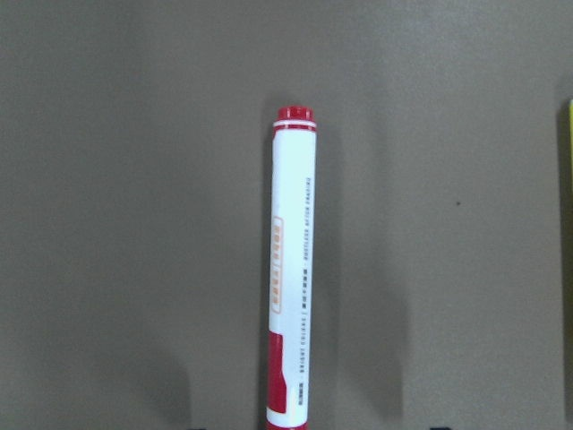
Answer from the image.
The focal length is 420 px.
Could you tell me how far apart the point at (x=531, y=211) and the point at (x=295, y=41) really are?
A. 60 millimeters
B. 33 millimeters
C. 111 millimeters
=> C.
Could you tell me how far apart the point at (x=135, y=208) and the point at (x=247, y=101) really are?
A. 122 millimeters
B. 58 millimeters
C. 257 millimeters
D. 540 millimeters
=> B.
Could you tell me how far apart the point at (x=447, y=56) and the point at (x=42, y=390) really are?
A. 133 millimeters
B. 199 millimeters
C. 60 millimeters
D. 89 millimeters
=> B.
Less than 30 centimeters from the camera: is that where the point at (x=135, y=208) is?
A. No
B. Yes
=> B.
